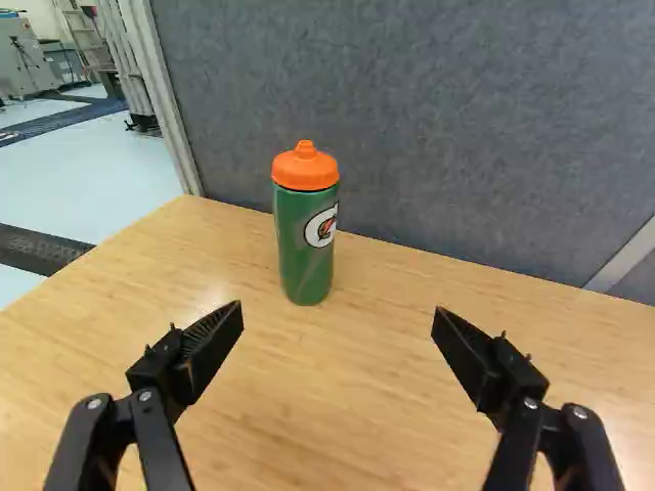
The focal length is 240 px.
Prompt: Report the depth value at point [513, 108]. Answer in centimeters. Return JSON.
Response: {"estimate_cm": 32.8}

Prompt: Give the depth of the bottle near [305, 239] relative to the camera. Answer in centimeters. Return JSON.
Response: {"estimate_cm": 28.0}

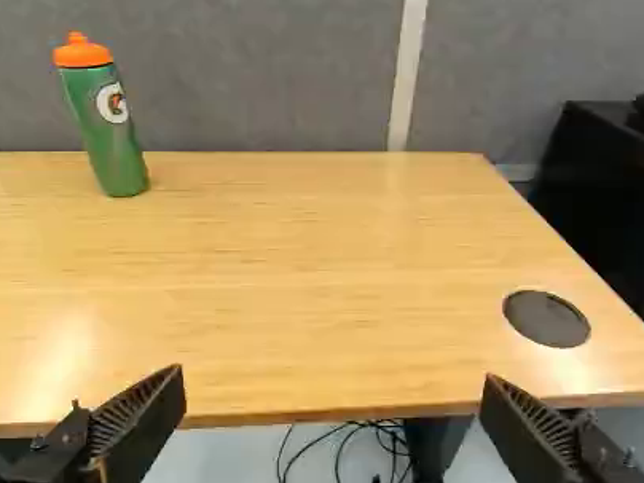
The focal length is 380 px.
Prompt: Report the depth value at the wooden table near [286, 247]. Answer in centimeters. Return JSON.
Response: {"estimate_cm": 53.2}

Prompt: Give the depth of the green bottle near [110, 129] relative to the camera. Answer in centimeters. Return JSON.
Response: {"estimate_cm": 59.1}

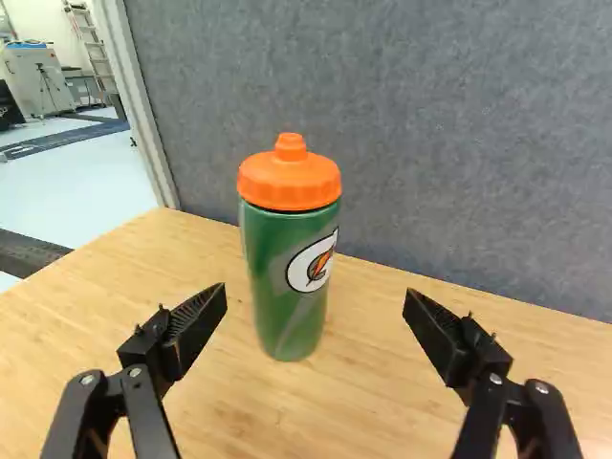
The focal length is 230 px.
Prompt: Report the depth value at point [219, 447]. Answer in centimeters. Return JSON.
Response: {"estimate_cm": 18.9}

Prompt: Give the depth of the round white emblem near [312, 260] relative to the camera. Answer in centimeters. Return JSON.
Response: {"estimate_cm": 16.4}

